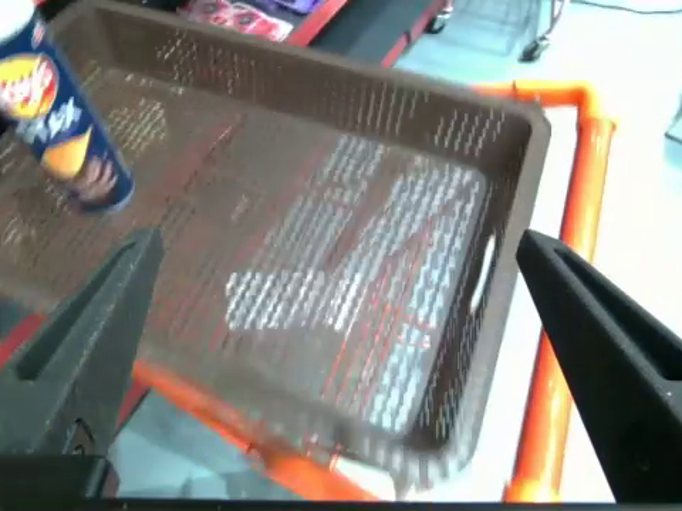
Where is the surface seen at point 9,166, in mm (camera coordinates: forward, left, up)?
(486, 368, 98)

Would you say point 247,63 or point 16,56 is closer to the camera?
point 16,56

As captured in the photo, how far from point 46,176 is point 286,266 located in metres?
0.29

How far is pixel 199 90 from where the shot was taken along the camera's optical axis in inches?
22.06

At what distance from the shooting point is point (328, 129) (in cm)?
54.1

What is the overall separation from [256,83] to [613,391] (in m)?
0.52

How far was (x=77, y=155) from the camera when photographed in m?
0.41

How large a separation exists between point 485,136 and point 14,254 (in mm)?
494

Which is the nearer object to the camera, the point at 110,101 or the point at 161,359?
the point at 161,359

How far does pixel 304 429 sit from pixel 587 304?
0.810 feet

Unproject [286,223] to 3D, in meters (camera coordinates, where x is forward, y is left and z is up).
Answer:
(0.482, 0.058, 0.033)

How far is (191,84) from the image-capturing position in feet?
1.85

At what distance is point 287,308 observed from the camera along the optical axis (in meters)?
0.44

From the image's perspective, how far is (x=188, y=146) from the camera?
522mm

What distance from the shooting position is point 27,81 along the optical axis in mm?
334

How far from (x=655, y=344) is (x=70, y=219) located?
1.688ft

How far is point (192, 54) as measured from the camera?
1.760 ft

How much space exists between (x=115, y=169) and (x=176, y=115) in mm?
126

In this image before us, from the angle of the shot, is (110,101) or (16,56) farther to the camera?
(110,101)

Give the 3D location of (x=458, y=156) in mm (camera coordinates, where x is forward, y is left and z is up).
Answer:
(517, -127, 108)

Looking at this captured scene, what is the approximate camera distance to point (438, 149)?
51.9cm
